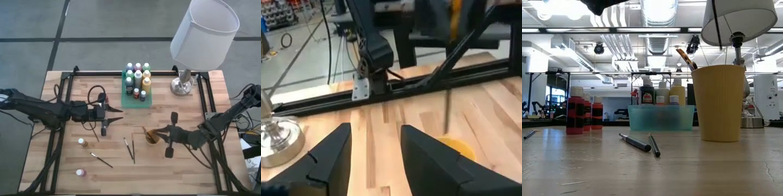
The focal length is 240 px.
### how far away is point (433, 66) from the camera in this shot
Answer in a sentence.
The depth is 30.2 inches.

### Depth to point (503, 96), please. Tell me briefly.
Depth: 23.6 inches.

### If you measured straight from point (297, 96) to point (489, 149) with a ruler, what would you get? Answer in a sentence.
They're about 23.6 inches apart.

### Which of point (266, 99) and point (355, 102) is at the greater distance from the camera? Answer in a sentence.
Point (355, 102) is the farther one.

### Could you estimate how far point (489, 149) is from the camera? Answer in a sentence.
The depth is 18.5 inches.

